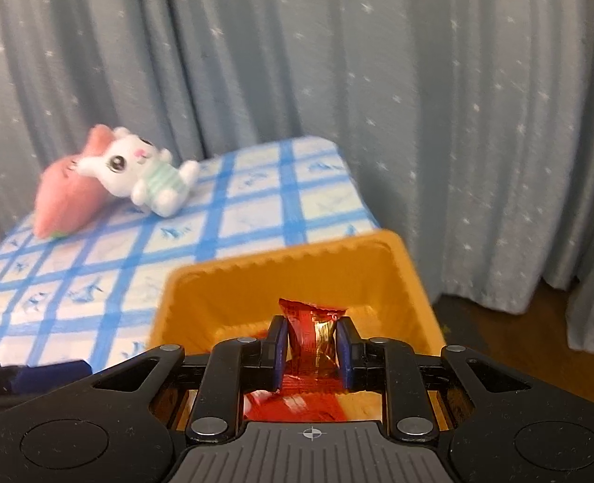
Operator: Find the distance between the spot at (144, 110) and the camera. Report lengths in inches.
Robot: 25.4 inches.
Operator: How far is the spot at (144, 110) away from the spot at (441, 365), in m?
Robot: 0.728 meters.
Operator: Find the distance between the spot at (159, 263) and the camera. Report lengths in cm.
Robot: 44.2 centimeters.
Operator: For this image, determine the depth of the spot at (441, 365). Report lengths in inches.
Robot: 3.3 inches.
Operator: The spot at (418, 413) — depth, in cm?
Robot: 5.9 centimeters.
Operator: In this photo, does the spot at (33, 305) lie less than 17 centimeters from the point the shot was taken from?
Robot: No.
